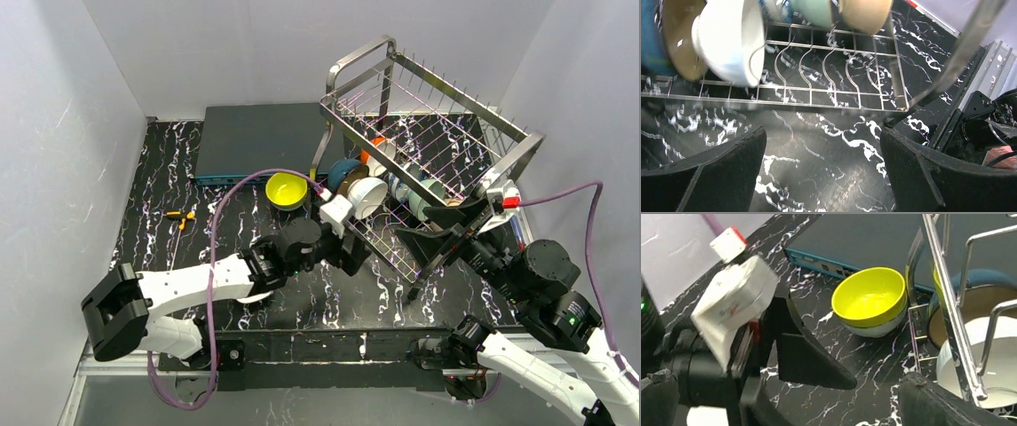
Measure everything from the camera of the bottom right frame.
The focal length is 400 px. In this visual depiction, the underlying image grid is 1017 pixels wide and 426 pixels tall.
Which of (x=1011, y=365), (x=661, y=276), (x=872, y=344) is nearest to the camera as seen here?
(x=1011, y=365)

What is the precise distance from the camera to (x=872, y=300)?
0.641 m

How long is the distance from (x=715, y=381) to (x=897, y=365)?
0.353 meters

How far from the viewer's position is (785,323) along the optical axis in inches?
13.57

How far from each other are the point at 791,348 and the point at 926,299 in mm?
327

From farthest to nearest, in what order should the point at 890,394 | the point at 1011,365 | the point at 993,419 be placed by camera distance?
the point at 890,394, the point at 1011,365, the point at 993,419

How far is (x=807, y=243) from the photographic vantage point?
80.7 centimetres

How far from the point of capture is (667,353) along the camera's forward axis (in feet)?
0.971

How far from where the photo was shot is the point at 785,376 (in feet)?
1.253

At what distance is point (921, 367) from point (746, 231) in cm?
61.6

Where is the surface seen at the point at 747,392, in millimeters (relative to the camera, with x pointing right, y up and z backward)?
(-52, -46, -247)

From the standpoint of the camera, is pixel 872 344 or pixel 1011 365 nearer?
pixel 1011 365

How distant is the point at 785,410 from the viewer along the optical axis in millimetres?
585

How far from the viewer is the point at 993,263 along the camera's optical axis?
61.3 cm

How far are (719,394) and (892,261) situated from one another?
0.469 m

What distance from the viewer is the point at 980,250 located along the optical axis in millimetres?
642

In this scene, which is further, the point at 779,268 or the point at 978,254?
the point at 779,268

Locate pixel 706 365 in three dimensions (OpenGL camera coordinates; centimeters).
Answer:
(-9.1, -3.4, -28.7)

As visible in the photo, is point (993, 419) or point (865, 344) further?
point (865, 344)

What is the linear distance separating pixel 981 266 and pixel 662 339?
0.492 metres

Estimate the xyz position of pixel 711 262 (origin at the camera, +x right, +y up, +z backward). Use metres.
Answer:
(-0.283, 0.138, -0.936)

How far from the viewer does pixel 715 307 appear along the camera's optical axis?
0.242m

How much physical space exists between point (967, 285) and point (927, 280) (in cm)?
19.1
